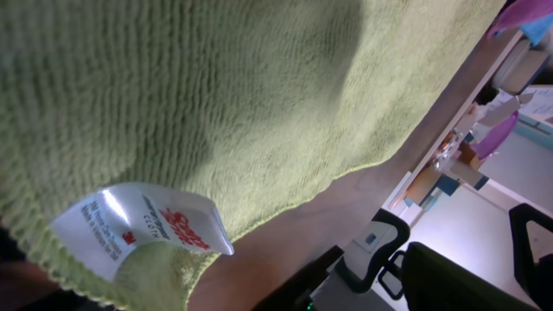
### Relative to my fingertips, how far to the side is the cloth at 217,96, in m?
left: 0.015 m

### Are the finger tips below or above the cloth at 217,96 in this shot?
below

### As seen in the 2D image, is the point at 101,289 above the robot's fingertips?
no

